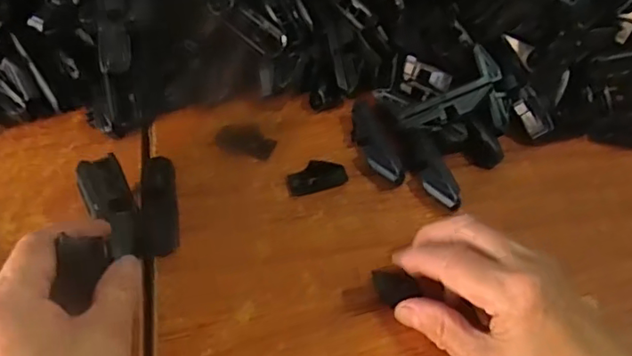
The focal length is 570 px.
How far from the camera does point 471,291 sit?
306 mm

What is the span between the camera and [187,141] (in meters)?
0.426

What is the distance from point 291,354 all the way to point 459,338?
0.097m

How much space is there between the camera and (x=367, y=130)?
0.422 metres

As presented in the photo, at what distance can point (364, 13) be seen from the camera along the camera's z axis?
440 mm

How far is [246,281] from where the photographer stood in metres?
0.359

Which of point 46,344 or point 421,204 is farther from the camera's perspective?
point 421,204

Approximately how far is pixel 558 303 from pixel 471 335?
50mm

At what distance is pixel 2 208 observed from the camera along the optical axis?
388 millimetres

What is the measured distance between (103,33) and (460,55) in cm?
26.3

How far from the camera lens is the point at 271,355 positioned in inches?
12.98

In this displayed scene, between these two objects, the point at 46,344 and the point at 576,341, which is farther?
the point at 576,341

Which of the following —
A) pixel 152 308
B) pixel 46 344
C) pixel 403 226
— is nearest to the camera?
pixel 46 344

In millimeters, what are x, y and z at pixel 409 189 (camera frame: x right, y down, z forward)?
(68, 8, 410)

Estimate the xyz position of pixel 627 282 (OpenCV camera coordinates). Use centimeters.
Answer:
(20.6, 6.9, 37.3)

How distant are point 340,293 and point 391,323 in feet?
0.118

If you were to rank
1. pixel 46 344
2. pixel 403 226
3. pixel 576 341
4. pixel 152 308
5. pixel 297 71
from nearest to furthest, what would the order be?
pixel 46 344, pixel 576 341, pixel 152 308, pixel 403 226, pixel 297 71

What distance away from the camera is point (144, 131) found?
429 mm

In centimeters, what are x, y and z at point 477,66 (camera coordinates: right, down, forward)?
(12.2, -8.5, 42.8)

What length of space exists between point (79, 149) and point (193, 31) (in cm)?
12.3

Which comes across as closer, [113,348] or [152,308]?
[113,348]

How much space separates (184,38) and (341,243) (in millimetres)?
199

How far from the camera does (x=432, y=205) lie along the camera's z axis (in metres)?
0.400
